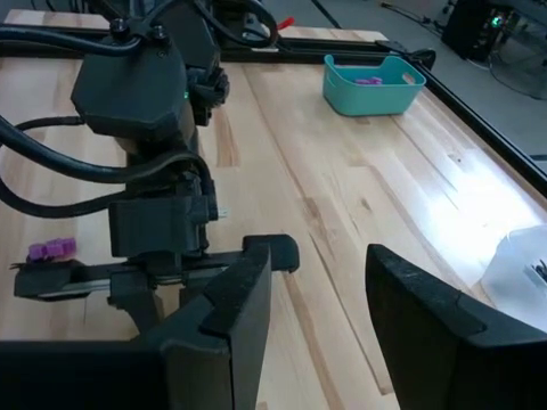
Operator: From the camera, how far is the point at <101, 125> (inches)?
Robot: 8.2
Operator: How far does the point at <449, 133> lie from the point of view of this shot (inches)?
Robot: 23.0
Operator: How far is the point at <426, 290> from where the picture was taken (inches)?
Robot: 3.0
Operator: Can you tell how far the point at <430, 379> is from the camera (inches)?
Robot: 2.7
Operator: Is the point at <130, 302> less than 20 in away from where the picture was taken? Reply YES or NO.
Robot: YES
